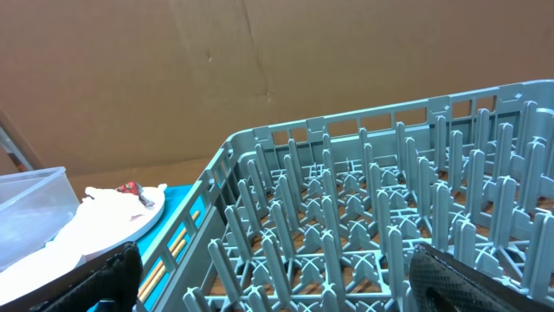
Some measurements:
Of the two, the surface at (434, 81) and the surface at (213, 127), which is closest to the camera? Reply in plain English.
Answer:
The surface at (434, 81) is closer to the camera.
Figure out whether the surface at (154, 31) or the surface at (46, 163) is nearer the camera. Reply in plain English.
Answer:
The surface at (154, 31) is closer to the camera.
distance from camera to the surface at (177, 34)? No need to be exact. Reply in plain English.
Answer:
I'd estimate 58 centimeters.
depth of the surface at (264, 73)
No need to be exact. Reply in plain English.
Answer:
I'd say 58 centimeters.
I'd like the distance from the camera to the surface at (177, 204). No need to be exact. Reply in plain English.
Answer:
Maybe 52 centimeters.
